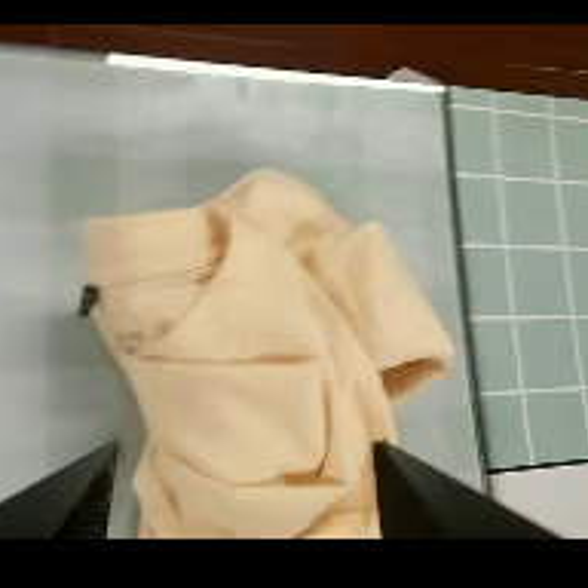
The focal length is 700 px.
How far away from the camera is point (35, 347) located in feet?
1.221

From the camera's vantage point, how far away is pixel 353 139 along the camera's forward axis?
1.557 feet

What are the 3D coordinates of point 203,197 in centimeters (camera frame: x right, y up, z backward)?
(-5.5, 5.9, -42.7)

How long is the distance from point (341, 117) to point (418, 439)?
0.710 ft

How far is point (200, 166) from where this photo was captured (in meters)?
0.429

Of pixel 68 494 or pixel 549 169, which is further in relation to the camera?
pixel 549 169

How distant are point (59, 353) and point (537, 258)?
0.335m

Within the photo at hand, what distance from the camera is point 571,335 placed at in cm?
51.6

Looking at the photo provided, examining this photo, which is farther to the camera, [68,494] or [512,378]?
[512,378]

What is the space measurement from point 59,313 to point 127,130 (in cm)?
11.8

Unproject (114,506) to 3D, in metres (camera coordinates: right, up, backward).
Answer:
(-0.098, -0.116, -0.373)

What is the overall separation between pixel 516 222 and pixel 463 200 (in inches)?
1.70

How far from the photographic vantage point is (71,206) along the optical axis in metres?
0.394

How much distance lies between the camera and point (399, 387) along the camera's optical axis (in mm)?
425

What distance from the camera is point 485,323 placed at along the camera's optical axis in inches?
19.23

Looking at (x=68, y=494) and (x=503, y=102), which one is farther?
(x=503, y=102)

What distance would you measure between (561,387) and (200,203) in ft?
0.926

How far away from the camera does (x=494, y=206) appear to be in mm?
507

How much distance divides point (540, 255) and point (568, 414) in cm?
11.3

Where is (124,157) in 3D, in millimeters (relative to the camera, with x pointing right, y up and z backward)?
(-100, 81, -411)

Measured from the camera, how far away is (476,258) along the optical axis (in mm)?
494
